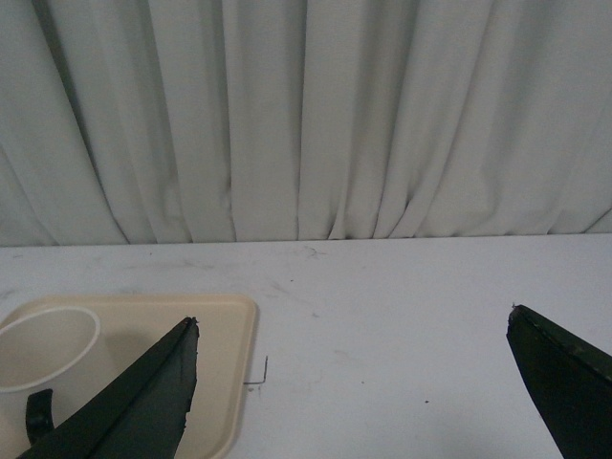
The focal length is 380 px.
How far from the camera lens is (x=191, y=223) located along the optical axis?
1.960ft

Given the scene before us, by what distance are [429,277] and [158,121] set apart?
0.432 meters

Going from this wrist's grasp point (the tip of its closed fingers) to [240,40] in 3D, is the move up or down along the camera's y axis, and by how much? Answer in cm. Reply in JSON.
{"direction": "up", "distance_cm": 24.8}

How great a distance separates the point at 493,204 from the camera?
602mm

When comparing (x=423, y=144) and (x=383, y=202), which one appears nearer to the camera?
(x=423, y=144)

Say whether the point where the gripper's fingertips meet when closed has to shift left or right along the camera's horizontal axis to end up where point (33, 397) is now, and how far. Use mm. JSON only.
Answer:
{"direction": "left", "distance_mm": 220}

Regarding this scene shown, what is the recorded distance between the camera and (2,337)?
33.5cm

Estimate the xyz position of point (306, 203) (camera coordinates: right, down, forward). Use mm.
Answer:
(0, -46, 578)

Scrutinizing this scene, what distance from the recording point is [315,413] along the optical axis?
0.370 m

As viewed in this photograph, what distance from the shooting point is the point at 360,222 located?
0.616 m

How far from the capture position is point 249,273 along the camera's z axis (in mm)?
560

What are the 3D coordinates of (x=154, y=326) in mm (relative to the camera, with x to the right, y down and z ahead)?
(-189, 115, 469)

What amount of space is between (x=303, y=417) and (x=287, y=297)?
17.7 cm

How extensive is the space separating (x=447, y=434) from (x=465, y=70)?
1.354ft

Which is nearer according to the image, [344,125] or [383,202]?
[344,125]

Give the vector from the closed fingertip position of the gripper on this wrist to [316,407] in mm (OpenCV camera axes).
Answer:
(1, 150, 275)

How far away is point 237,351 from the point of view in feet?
1.422

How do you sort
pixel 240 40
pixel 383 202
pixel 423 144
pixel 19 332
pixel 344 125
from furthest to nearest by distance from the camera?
pixel 383 202 → pixel 423 144 → pixel 344 125 → pixel 240 40 → pixel 19 332

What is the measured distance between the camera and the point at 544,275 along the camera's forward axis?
552 mm

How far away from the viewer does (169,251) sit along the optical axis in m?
0.612

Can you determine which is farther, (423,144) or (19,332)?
(423,144)

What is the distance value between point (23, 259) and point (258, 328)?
417 millimetres

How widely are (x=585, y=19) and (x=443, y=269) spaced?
352 millimetres

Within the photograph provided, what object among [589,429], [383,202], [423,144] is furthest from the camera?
[383,202]

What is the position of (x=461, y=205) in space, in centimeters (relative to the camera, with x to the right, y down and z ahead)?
(24.4, -4.5, 59.9)

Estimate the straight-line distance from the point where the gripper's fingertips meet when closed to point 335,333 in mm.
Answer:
373

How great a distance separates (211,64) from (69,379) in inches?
14.32
